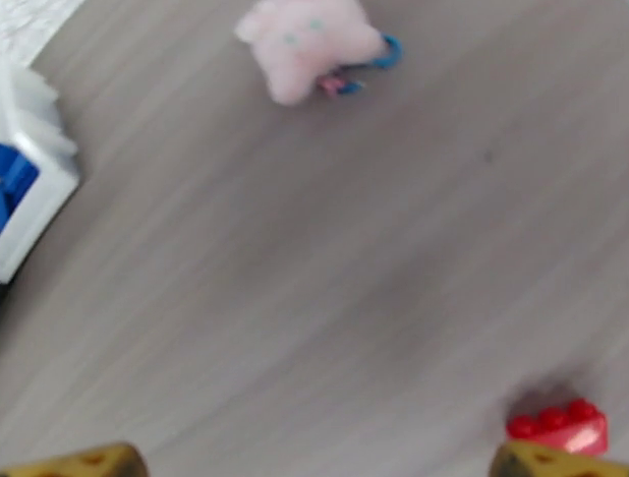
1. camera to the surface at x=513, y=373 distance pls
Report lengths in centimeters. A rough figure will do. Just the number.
19
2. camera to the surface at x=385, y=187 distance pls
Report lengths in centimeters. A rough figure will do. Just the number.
22
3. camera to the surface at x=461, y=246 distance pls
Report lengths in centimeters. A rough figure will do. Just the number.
21
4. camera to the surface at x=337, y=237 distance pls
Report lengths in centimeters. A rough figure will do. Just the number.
23
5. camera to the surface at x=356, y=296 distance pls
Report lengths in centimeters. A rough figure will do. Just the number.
22
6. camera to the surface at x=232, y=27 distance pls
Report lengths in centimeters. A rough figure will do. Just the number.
28
